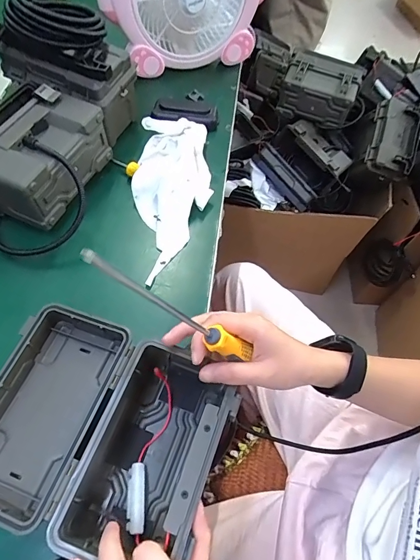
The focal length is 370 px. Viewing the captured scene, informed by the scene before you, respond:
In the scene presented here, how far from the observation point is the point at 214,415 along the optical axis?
0.32 metres

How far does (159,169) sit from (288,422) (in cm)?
42.9

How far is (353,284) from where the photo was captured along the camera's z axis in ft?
3.75

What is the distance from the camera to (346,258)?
1.03 m

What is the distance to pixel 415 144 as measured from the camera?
2.684 feet

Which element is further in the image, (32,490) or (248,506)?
(248,506)

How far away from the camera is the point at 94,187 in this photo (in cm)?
54.5

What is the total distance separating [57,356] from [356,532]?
0.36 metres

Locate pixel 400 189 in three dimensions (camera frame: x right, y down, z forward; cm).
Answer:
(44.7, -21.3, 85.9)

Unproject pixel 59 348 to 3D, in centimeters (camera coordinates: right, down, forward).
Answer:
(-15.5, 7.0, 37.6)

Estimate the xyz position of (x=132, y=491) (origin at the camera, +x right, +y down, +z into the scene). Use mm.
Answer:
(-72, 197, 341)

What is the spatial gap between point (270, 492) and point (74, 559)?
0.36 meters

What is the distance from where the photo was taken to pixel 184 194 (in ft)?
1.65

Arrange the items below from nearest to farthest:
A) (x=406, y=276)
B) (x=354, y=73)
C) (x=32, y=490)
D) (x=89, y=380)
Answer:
(x=32, y=490)
(x=89, y=380)
(x=354, y=73)
(x=406, y=276)

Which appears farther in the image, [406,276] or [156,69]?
[406,276]

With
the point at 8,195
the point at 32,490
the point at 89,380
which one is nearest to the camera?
the point at 32,490

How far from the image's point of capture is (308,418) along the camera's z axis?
1.809 feet

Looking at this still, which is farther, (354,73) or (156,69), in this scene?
(354,73)

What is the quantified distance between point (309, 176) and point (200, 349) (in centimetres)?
66.5

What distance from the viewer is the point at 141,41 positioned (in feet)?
1.99

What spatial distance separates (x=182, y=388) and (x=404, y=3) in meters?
2.28

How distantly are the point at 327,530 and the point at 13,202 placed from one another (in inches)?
20.86

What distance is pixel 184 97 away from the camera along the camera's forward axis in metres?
0.64
